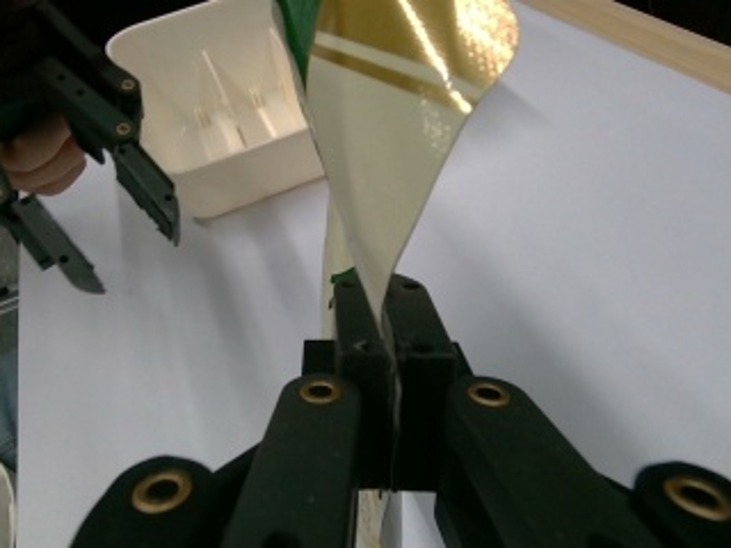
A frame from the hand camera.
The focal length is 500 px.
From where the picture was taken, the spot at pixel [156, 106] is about 386 millimeters away.
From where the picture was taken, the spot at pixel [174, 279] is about 315 millimeters away.
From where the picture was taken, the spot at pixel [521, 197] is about 322 millimeters away.
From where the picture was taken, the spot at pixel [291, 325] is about 280 millimeters away.
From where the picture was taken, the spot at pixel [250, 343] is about 275 millimeters away.
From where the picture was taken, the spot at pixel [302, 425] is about 63 millimeters away.
